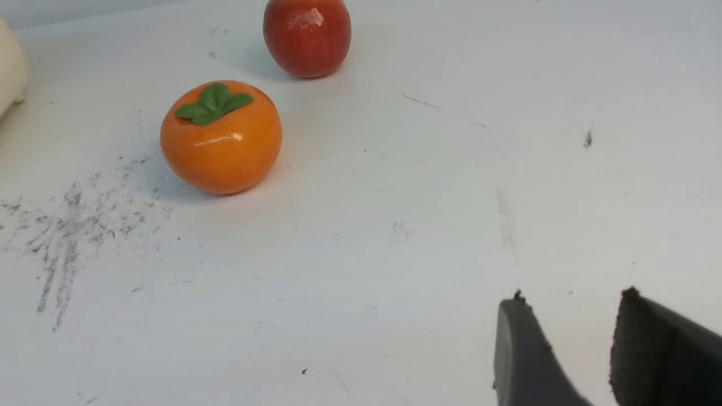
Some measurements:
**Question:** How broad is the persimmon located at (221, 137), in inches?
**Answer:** About 3.2 inches

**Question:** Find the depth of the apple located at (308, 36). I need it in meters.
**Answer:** About 0.449 meters

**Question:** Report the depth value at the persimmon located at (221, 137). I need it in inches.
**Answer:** About 13.2 inches

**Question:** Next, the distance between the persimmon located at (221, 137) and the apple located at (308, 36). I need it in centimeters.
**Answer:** About 16.1 centimeters

